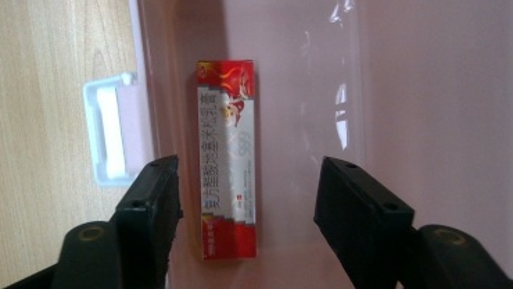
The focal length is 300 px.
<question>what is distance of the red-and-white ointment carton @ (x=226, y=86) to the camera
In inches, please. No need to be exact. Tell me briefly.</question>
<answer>The red-and-white ointment carton @ (x=226, y=86) is at a depth of 8 in.</answer>
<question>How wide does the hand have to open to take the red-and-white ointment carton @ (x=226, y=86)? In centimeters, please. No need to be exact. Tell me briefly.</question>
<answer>The real-world width of the red-and-white ointment carton @ (x=226, y=86) is close to 4 cm.</answer>
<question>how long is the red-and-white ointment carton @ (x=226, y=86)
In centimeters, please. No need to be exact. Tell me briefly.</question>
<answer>Judging from the image, the red-and-white ointment carton @ (x=226, y=86) is about 14 cm long.</answer>
